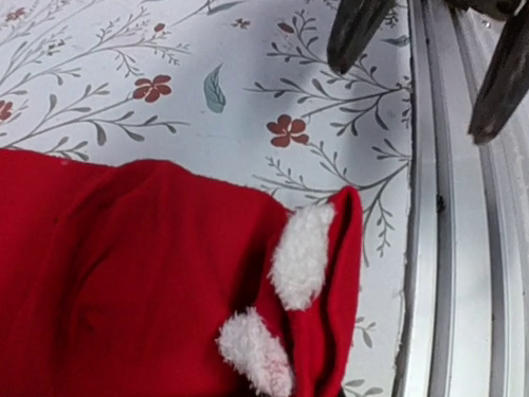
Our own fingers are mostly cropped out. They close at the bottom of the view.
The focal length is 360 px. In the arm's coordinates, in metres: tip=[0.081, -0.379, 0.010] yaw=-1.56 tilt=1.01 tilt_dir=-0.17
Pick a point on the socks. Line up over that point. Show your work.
Socks: at (125, 290)
Going straight down, the gripper lands at: (295, 384)
Offset right in the image ≈ -0.052 m
Offset up in the image ≈ 0.021 m
Image right, in the arm's axes = (cos(yaw), sin(yaw)) = (cos(-1.56), sin(-1.56)) = (0.011, -1.000)
Image up, in the arm's axes = (-sin(yaw), cos(yaw)) = (1.000, 0.011)
Move = offset right · image right + offset up · image up = -0.052 · (0.011, -1.000) + 0.021 · (1.000, 0.011) = (0.020, 0.052) m
Goal = tip + move = (0.081, -0.379) + (0.020, 0.052) = (0.101, -0.327) m
Length of the move = √(0.020² + 0.052²) = 0.056 m
Lined up before moving (within 0.02 m)? 0.056 ≥ 0.02, so no
